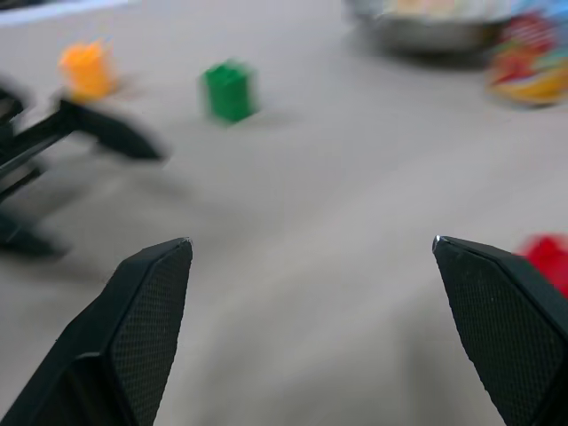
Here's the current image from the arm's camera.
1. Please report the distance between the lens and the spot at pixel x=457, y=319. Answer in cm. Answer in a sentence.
I'd estimate 9.0 cm.
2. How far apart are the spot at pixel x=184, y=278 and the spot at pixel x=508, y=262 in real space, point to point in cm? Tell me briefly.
~7.7 cm
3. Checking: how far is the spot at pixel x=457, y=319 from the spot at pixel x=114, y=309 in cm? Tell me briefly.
Around 8.1 cm.
